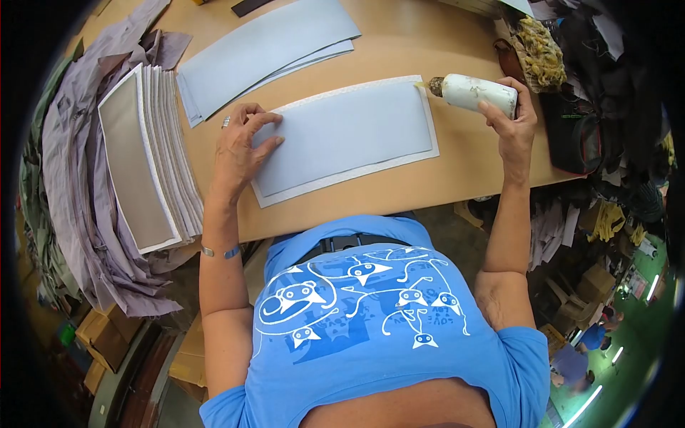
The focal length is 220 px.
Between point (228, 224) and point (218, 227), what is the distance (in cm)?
1.4

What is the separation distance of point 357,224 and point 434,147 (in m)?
0.168

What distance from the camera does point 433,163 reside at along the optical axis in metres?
0.313

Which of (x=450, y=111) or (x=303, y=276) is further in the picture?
(x=450, y=111)

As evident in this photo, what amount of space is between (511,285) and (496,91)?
249 millimetres

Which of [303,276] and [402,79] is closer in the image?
[303,276]

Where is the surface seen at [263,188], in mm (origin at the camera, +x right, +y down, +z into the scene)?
(-127, -53, 300)

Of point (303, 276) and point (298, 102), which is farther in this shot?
point (298, 102)

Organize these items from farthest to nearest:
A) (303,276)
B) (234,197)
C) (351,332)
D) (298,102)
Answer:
(298,102)
(234,197)
(303,276)
(351,332)

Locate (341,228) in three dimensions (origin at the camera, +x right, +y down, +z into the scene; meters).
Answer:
(-0.012, 0.006, 0.294)

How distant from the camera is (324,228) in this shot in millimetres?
303

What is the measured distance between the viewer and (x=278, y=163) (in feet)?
0.947

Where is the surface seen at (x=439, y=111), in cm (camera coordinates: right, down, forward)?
(13.4, -17.0, 27.8)

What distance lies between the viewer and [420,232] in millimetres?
348

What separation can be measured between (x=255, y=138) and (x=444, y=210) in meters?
1.138

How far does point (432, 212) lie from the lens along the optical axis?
1.207m

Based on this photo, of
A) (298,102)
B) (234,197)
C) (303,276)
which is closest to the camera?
(303,276)

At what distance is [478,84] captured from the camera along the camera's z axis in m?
0.185

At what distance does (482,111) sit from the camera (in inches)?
7.65

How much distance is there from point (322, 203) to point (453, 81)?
24.9 cm

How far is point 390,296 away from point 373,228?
0.124 metres

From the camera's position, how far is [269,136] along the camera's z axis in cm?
26.6

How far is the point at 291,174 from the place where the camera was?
0.297 meters
